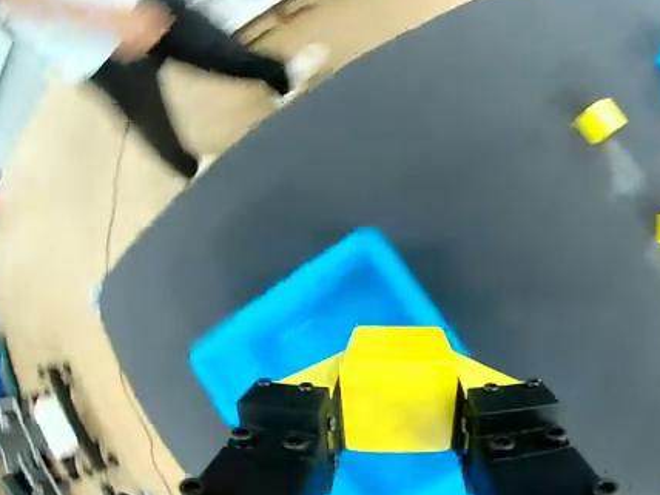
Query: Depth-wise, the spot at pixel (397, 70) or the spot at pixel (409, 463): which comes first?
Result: the spot at pixel (409, 463)
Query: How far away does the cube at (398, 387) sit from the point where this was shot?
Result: 94 mm
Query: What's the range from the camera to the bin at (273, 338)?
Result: 278 mm
